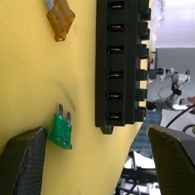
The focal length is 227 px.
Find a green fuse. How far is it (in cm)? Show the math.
Location: (62, 132)
Endpoints: (58, 104), (60, 147)
Size in the image = sqrt((60 - 58)**2 + (147 - 104)**2) = 43 px
Actual size ~ 2.1 cm
Depth = focal length * actual size / size in the image = 227 * 2.1 / 43 = 11.1 cm
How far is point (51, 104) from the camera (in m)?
0.107
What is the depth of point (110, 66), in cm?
16.8
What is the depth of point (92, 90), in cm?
16.3
